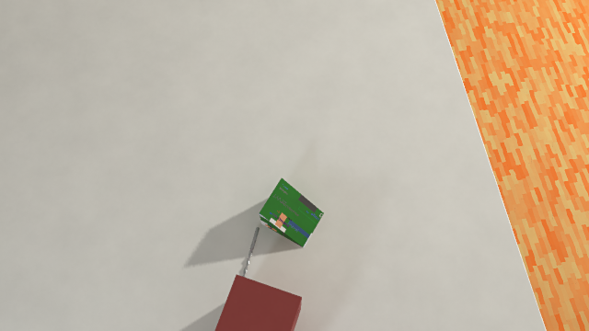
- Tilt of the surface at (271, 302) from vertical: 90°
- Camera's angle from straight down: 22°
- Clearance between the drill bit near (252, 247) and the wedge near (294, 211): 0.6 centimetres
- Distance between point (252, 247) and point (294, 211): 7.2 centimetres
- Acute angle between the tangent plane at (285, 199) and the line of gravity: 53°
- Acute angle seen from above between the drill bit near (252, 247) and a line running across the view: 76°
